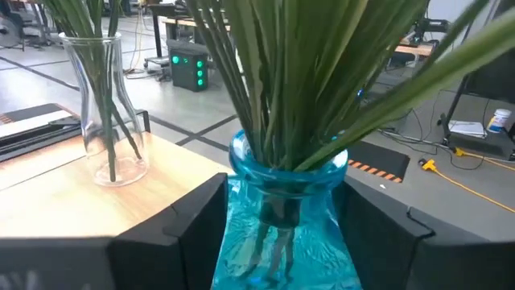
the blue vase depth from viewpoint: 4.0 inches.
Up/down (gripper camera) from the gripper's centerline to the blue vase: Down.
